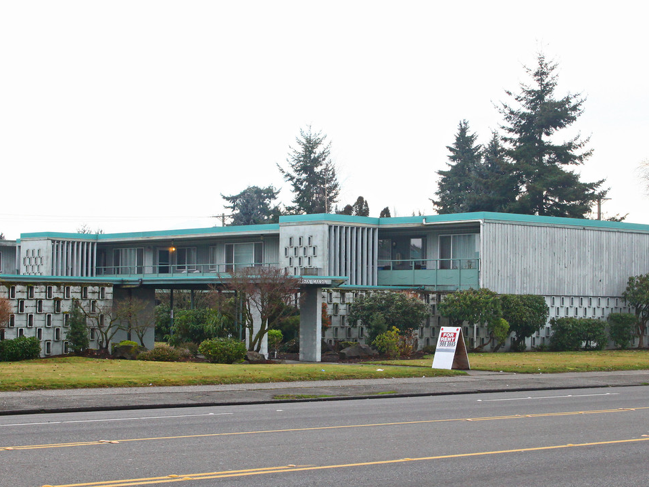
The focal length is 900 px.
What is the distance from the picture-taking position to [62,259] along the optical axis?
53.8 meters

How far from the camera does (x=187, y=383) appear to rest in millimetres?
21115

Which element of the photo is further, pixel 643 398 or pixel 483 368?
pixel 483 368

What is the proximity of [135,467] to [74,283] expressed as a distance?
2095cm

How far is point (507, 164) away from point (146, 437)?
196ft

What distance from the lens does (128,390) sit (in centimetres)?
1966

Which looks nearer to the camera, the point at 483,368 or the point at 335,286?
the point at 483,368

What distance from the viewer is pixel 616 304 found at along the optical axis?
4397 centimetres

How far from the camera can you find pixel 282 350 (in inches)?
1369

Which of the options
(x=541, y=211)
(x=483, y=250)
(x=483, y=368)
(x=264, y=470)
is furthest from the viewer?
(x=541, y=211)

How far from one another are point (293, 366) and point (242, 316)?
6.65 m

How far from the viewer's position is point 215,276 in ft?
111

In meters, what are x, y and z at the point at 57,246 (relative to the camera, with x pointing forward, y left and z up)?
(53.53, 15.83, -0.18)

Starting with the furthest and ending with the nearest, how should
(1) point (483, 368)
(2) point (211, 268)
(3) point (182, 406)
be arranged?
(2) point (211, 268)
(1) point (483, 368)
(3) point (182, 406)

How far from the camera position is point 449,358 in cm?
2585

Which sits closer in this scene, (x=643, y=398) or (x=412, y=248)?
(x=643, y=398)

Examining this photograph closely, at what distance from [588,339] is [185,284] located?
62.4ft

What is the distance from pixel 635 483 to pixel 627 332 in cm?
3530

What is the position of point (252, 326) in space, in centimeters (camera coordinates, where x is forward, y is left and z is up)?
(2998, 240, -276)

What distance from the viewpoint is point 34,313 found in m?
28.3

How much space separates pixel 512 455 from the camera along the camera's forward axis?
11.0 meters

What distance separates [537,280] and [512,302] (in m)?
3.84

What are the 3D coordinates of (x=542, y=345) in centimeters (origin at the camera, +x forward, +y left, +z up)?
(4038, -985, -463)
